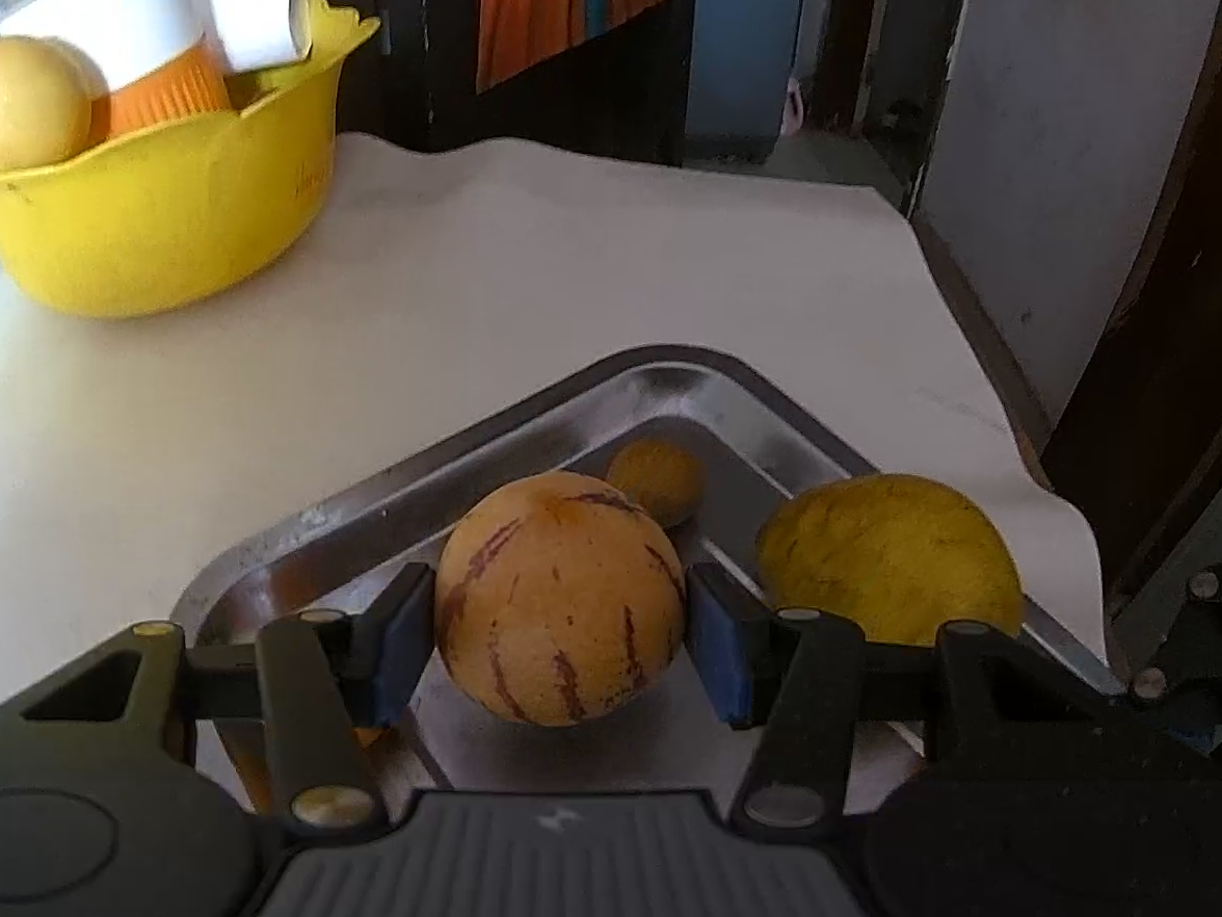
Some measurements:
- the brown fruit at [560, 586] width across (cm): 4.4
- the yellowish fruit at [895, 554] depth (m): 0.159
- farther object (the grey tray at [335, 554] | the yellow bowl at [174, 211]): yellow bowl
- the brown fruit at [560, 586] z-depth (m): 0.127
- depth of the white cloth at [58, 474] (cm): 23.5
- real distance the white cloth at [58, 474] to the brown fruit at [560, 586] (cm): 21.1
